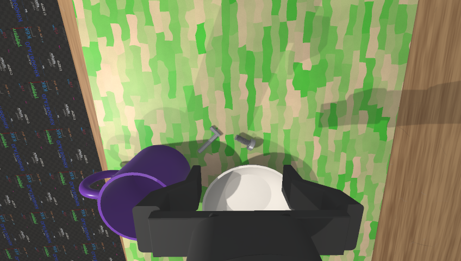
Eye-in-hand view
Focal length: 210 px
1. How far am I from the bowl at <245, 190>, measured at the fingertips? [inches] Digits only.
6.0
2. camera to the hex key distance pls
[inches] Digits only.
11.1
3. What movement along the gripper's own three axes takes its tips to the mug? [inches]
5.5 left / 3.0 down / 4.6 forward
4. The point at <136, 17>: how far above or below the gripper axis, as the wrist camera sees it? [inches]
5.3 up
